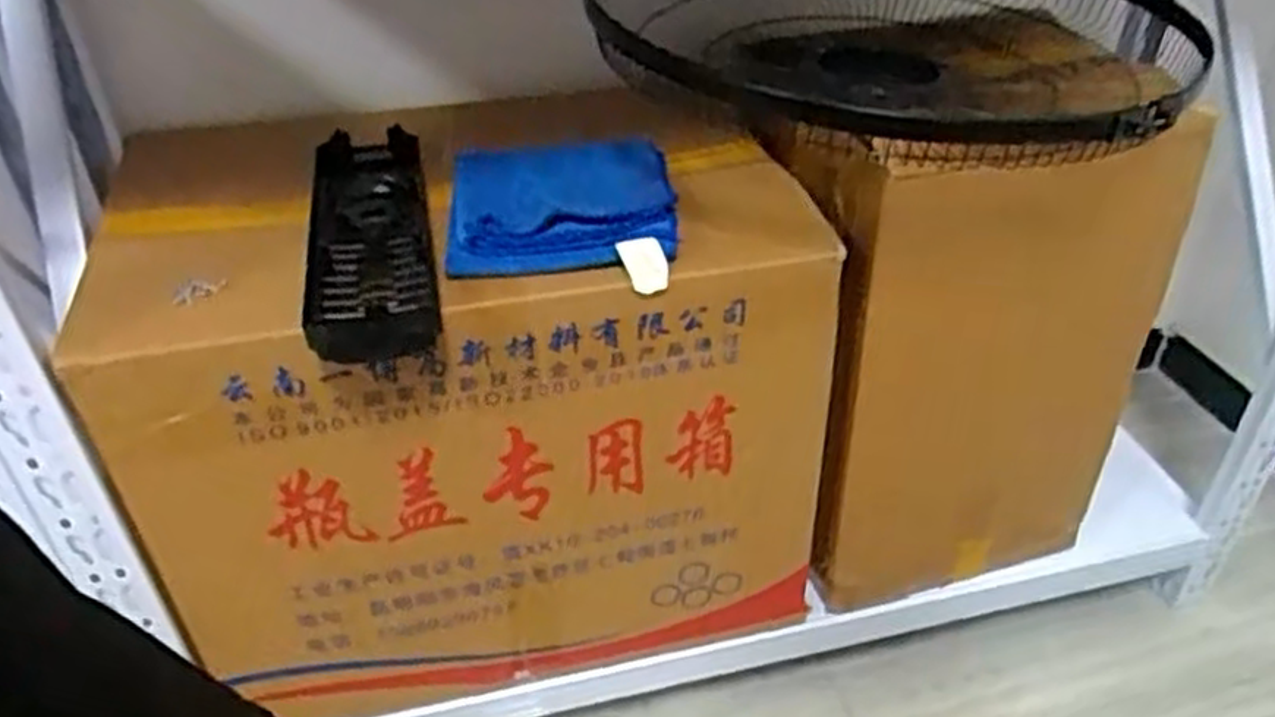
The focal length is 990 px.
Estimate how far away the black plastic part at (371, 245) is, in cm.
80.1
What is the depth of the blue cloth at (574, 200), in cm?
82.2
